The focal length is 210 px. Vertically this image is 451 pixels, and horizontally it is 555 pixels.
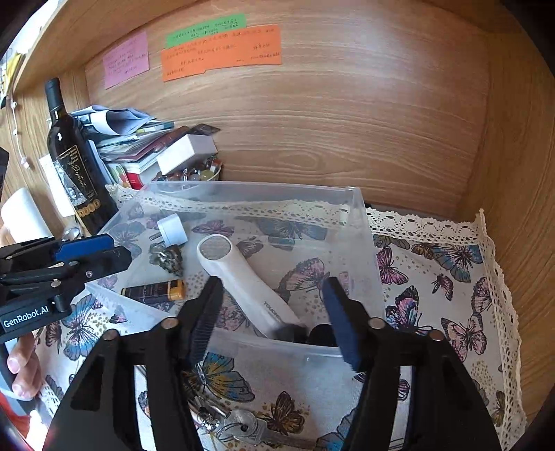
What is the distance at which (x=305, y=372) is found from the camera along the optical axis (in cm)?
14.3

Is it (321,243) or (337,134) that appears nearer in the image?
(321,243)

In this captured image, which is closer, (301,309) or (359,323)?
(359,323)

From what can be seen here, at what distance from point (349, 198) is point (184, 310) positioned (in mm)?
187

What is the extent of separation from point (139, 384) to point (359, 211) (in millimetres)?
254

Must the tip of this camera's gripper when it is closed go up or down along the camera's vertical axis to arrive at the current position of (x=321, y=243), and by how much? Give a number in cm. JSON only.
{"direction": "up", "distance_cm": 2.1}

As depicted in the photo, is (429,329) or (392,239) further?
(392,239)

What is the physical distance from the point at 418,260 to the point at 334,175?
18.0 cm

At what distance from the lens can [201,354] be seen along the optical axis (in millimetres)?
72

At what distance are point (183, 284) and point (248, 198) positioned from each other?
0.136 meters

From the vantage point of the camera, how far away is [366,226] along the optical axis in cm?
15.7

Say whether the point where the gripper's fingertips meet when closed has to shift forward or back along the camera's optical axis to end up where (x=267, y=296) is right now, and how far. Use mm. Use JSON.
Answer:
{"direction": "forward", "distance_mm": 41}

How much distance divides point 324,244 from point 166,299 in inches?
7.28

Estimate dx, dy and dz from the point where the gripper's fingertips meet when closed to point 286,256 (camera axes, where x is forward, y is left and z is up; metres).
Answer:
(0.109, -0.015, 0.007)

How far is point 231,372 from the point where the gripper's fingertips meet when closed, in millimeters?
86

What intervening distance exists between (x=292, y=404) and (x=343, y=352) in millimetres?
95

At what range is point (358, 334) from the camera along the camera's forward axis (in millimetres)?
71

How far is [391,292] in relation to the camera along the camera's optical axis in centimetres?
18.9

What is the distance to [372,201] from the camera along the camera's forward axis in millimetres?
328

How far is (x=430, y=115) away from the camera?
0.206m

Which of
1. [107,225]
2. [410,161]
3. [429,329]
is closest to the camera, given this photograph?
[429,329]

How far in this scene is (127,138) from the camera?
0.247m

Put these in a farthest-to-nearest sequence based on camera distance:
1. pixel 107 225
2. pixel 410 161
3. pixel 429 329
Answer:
1. pixel 410 161
2. pixel 107 225
3. pixel 429 329

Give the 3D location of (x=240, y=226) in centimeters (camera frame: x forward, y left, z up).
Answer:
(27.8, 4.1, 0.5)

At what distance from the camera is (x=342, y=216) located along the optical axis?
10.46 inches

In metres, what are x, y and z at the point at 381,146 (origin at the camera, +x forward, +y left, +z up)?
(0.267, -0.159, 0.122)

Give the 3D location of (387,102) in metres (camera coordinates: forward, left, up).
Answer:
(0.222, -0.157, 0.173)
